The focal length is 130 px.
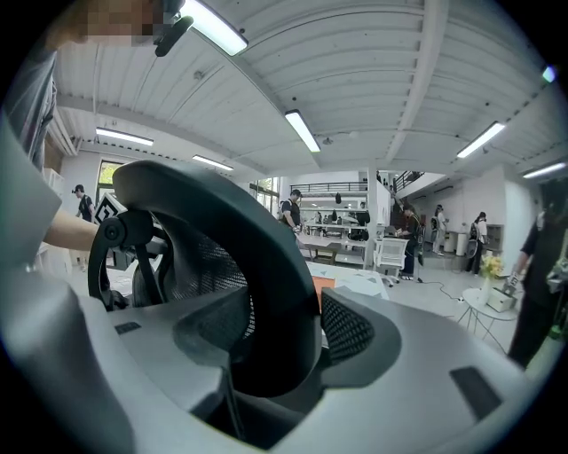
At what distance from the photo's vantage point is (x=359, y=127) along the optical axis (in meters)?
1.977

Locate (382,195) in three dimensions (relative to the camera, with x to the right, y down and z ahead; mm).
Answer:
(3600, -1083, 4238)

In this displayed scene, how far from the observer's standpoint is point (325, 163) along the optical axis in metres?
3.755

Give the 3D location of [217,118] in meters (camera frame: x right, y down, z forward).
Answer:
(-1.201, -1.930, 1.895)

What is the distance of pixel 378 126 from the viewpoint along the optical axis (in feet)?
5.981

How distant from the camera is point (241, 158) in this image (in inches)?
144.36

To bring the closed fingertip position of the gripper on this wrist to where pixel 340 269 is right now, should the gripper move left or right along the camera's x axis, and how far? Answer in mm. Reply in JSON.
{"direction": "right", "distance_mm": 420}

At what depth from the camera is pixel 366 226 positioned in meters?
3.049

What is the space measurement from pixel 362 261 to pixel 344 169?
261.0 cm

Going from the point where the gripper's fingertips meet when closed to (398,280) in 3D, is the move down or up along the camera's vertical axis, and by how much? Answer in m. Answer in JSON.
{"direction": "down", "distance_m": 1.076}

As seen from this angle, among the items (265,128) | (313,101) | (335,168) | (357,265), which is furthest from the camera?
(335,168)

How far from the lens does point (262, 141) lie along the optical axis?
2.803 metres

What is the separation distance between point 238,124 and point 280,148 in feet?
4.195

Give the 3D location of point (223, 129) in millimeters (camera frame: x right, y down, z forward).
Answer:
(-1242, -1953, 2241)

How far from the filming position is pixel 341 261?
318.2cm

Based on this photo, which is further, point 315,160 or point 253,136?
point 315,160

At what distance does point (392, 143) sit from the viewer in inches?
83.91

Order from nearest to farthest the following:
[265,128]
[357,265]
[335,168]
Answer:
1. [265,128]
2. [357,265]
3. [335,168]

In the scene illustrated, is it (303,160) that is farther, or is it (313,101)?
(303,160)

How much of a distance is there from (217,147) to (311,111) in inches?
93.79

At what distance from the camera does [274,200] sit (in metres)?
5.270

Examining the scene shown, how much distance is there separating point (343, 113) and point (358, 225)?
244.2cm

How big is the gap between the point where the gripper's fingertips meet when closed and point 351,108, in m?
2.601

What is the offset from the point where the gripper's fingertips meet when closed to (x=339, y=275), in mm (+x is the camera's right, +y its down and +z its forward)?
(365, 276, 697)

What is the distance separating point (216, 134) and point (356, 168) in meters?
3.671

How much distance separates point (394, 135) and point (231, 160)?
4.275 metres
